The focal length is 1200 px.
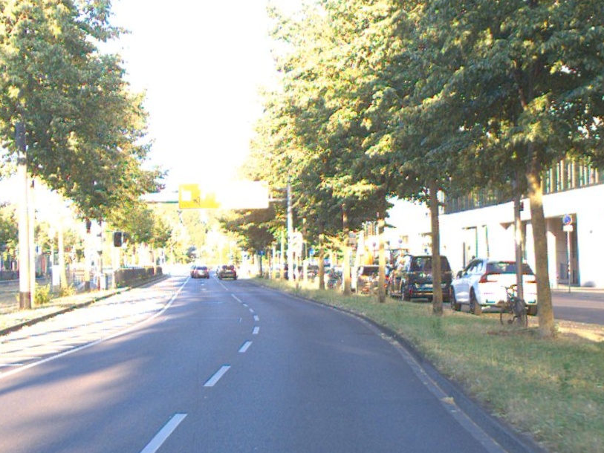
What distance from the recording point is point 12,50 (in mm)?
29111

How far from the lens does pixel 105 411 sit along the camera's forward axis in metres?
12.0

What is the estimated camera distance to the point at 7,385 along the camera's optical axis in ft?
47.7

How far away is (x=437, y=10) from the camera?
20.2 meters

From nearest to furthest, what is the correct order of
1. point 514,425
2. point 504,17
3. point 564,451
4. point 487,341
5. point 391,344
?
point 564,451 → point 514,425 → point 487,341 → point 504,17 → point 391,344

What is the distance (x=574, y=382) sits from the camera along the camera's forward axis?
13.0m

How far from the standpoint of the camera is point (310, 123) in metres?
42.6

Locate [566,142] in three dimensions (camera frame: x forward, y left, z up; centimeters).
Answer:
(2066, -448, 134)

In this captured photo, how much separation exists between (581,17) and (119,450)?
40.7 feet

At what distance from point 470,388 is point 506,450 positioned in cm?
343

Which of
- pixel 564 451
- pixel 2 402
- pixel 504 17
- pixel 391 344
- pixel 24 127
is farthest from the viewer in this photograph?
pixel 24 127

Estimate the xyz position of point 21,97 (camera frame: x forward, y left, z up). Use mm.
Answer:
(32949, 7747, 3393)

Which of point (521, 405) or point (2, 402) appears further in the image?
point (2, 402)

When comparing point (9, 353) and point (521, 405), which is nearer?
point (521, 405)

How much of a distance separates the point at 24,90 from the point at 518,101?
12712 mm

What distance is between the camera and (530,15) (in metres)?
19.9

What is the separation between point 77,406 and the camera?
12428mm

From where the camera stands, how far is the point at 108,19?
32.4 meters

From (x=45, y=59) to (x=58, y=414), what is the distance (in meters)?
18.8

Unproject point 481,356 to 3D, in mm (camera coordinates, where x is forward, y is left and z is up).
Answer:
(16081, -2390, -1660)

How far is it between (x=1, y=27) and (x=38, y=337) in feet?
31.4

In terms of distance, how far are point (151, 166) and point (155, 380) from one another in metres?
46.7

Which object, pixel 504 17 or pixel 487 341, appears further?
pixel 504 17
